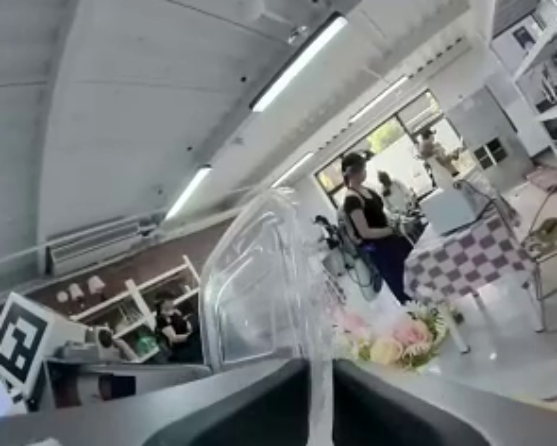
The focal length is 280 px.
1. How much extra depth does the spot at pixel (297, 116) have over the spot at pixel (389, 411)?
4.05 meters
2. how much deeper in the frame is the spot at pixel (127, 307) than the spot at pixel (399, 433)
3.65 meters
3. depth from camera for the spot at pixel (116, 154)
2.68 meters
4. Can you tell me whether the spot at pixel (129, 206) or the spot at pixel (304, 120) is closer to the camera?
The spot at pixel (129, 206)
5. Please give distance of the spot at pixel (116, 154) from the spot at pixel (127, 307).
2.15 meters
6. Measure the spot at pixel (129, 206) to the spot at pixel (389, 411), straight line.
4.33 meters
